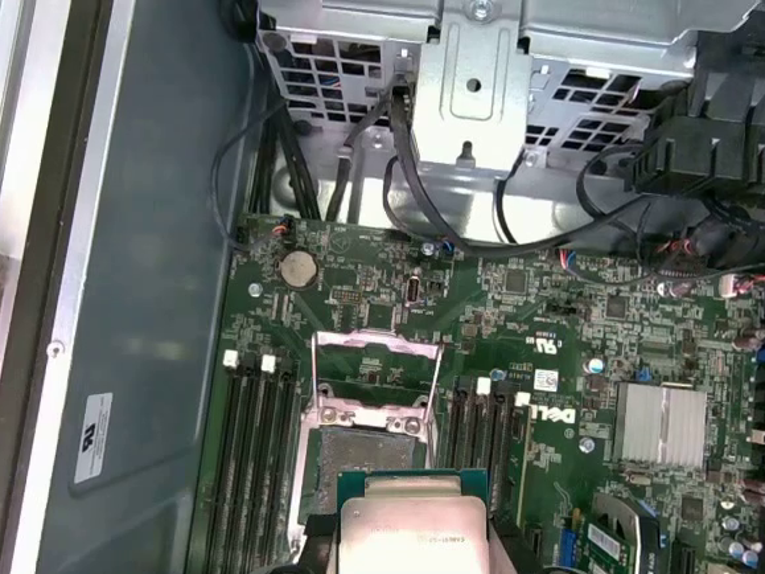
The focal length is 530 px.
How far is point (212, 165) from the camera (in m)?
0.261
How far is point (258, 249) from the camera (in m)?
0.301
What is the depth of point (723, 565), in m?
0.280
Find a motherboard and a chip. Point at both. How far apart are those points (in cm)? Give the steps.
Motherboard: at (378, 349), depth ≈ 29.5 cm
Chip: at (616, 303), depth ≈ 29.6 cm
Difference across the image ≈ 13.7 cm
Depth difference = 29.6 − 29.5 = 0.1 cm
Straight-line distance = √(difference across the image² + depth difference²) = √(13.7² + 0.1²) = 13.7 cm
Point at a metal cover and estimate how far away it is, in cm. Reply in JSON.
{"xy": [414, 554], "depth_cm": 14.5}
